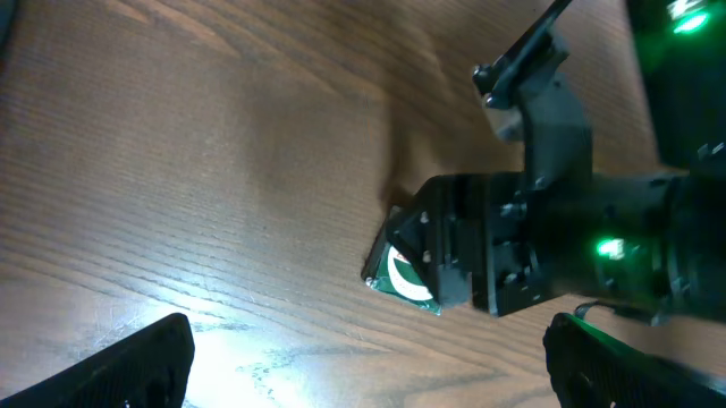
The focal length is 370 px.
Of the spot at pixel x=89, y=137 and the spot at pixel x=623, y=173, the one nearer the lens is the spot at pixel x=89, y=137.
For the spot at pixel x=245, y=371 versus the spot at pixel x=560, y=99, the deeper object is the spot at pixel x=245, y=371.
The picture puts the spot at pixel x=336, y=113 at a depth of twenty-eight centimetres.
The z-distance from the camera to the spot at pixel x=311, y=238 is twenty-seven centimetres.
